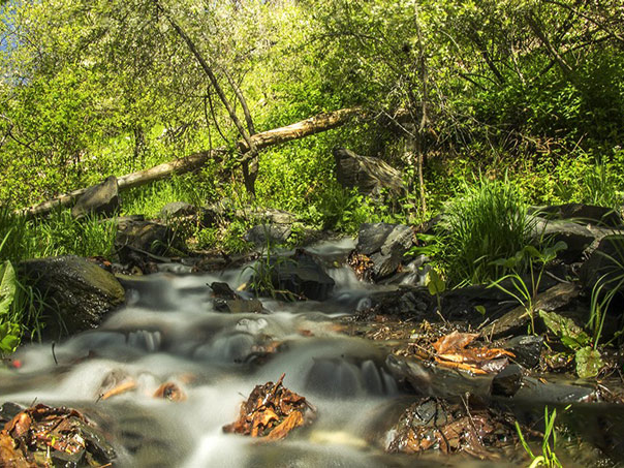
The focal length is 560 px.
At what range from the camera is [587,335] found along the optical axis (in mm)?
3974

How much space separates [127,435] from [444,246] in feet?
13.6

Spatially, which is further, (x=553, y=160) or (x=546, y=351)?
(x=553, y=160)

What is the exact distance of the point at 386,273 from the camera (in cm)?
674

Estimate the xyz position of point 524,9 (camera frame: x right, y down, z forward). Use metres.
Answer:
(3.55, -3.76, 9.55)

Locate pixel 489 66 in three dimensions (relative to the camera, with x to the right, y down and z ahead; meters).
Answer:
(3.41, -3.23, 10.97)

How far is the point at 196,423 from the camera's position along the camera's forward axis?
318cm

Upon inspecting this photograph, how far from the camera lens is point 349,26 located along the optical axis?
9411mm

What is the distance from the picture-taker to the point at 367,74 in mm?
9544

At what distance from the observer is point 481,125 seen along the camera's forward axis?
966 centimetres

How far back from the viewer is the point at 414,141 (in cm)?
988

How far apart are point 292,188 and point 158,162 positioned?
11.3 ft

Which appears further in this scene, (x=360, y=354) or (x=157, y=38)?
(x=157, y=38)

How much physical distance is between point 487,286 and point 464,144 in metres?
5.50

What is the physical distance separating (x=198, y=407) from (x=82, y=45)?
8.73 m

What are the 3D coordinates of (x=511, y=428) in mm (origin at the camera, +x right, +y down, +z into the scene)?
(1022, 995, 2917)

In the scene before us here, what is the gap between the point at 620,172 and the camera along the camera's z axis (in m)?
8.72

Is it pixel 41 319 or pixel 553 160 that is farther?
pixel 553 160

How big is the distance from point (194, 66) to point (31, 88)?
2860 millimetres

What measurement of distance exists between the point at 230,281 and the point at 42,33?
393 inches

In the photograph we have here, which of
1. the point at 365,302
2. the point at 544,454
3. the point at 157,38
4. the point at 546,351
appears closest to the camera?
the point at 544,454

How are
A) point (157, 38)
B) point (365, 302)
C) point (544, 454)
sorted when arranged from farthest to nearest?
point (157, 38)
point (365, 302)
point (544, 454)

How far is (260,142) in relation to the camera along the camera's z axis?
1054cm
